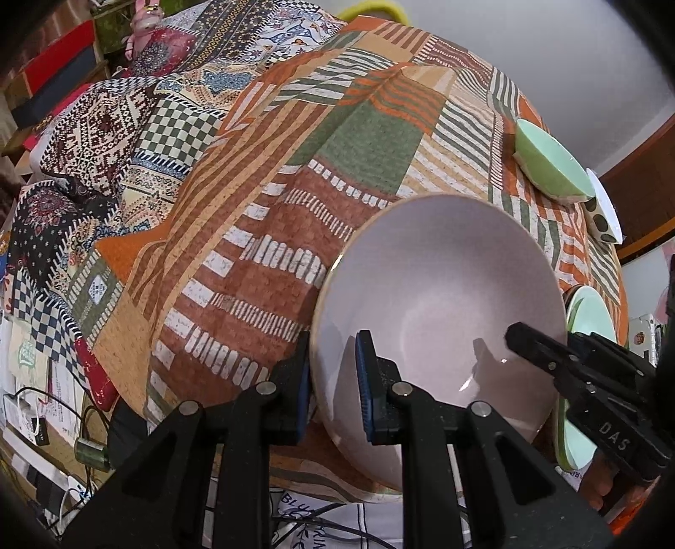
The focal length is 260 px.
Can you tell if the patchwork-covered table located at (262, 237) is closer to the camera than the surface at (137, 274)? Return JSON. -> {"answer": true}
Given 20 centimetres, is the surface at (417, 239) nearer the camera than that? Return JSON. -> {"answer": true}
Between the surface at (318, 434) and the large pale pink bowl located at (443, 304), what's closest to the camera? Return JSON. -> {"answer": "surface at (318, 434)"}
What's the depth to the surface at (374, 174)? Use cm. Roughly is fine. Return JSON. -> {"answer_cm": 18}
